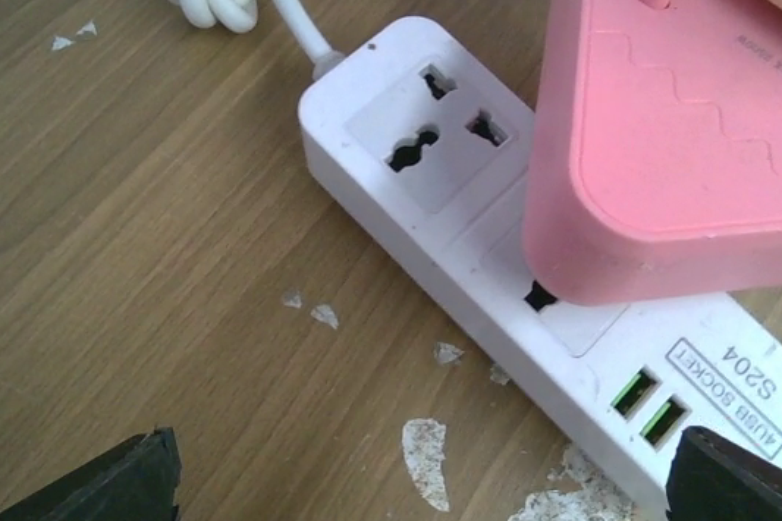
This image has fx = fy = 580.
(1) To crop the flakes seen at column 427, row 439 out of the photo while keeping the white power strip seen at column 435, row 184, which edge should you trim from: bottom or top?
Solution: bottom
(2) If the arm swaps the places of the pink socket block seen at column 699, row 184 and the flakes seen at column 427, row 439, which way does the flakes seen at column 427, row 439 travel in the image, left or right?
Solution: right
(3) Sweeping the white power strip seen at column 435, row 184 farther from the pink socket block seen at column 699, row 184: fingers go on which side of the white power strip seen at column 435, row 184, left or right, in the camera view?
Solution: right
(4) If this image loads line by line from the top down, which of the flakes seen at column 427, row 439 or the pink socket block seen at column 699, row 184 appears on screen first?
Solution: the pink socket block
